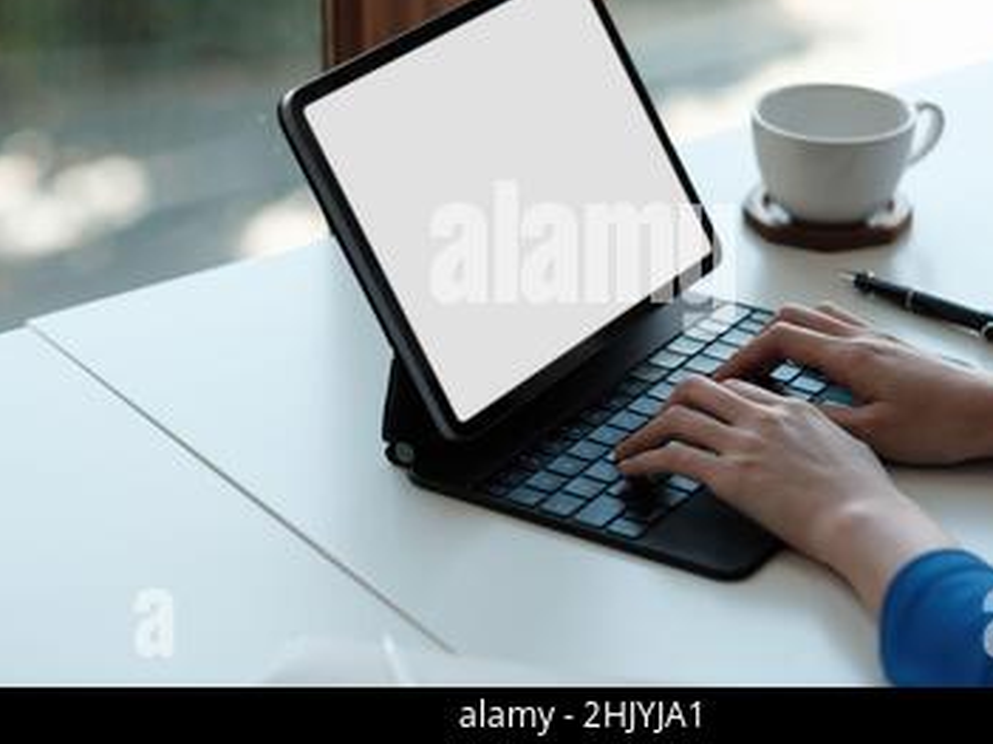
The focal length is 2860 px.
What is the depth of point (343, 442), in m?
1.451
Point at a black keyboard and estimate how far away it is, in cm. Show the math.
Pixel: (623, 411)
Opposite edges: (516, 507), (770, 318)
Apparent size = sqrt((770 - 516)**2 + (507 - 318)**2) = 317 px
True size ~ 15.8 cm
Depth = focal length * true size / apparent size = 2860 * 15.8 / 317 = 142.5 cm
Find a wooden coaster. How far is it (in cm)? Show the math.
Pixel: (824, 233)
Opposite edges: (748, 222), (906, 227)
Apparent size = sqrt((906 - 748)**2 + (227 - 222)**2) = 158 px
True size ~ 9.3 cm
Depth = focal length * true size / apparent size = 2860 * 9.3 / 158 = 168.3 cm
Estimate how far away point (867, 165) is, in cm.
165.0
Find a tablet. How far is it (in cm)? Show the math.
Pixel: (502, 193)
Opposite edges: (473, 1), (524, 403)
Apparent size = sqrt((524 - 473)**2 + (403 - 1)**2) = 405 px
True size ~ 20.7 cm
Depth = focal length * true size / apparent size = 2860 * 20.7 / 405 = 146.2 cm
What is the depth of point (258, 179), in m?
1.876
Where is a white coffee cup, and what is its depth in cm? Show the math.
Pixel: (838, 148)
Opposite edges: (756, 157), (940, 137)
Apparent size = sqrt((940 - 756)**2 + (157 - 137)**2) = 185 px
True size ~ 10.7 cm
Depth = focal length * true size / apparent size = 2860 * 10.7 / 185 = 165.4 cm
